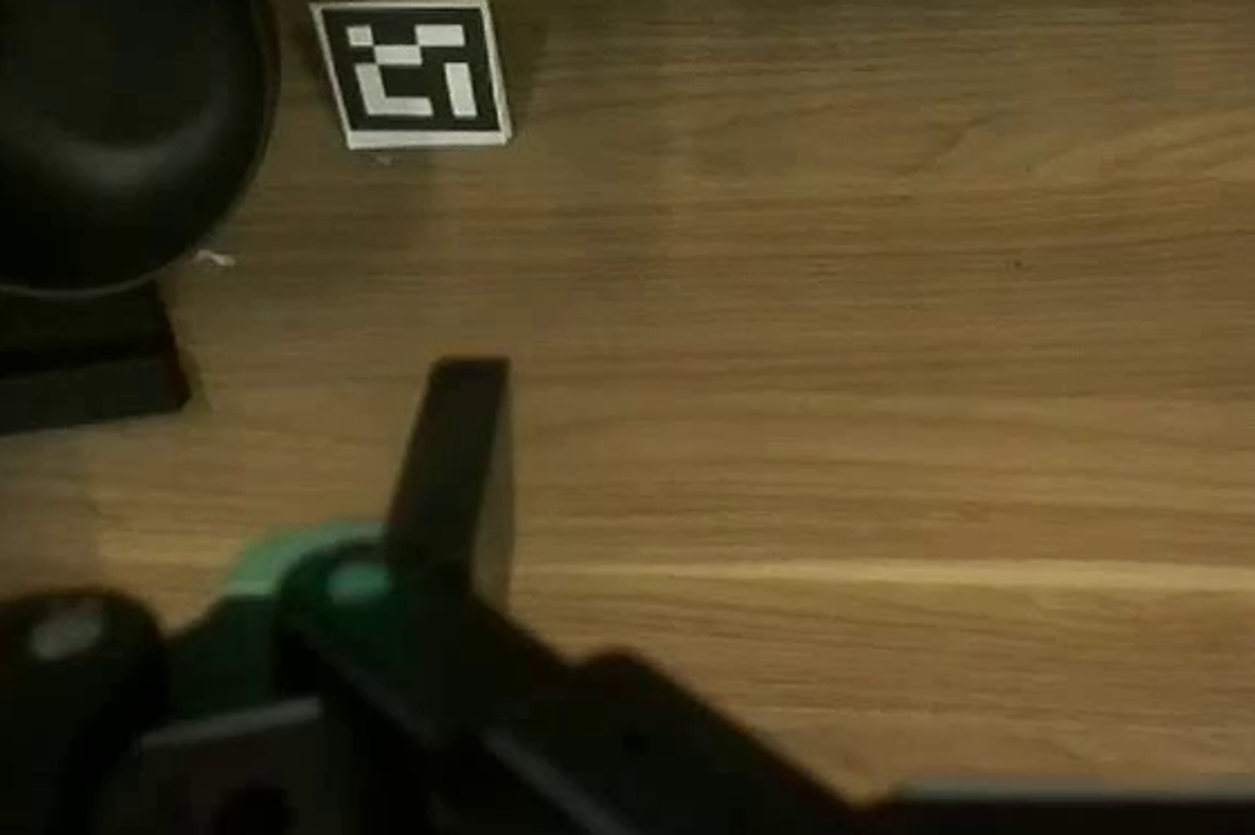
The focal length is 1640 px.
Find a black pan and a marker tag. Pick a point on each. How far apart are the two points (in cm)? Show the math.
Black pan: at (34, 92), depth ≈ 65.1 cm
Marker tag: at (416, 72), depth ≈ 62.1 cm
Offset in the image plane ≈ 15.6 cm
Depth offset = 65.1 - 62.1 = 3.0 cm
Straight-line distance = √(offset in the image plane² + depth offset²) = √(15.6² + 3.0²) = 15.9 cm
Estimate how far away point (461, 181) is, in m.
0.652
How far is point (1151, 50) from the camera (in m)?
0.607
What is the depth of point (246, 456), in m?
0.705
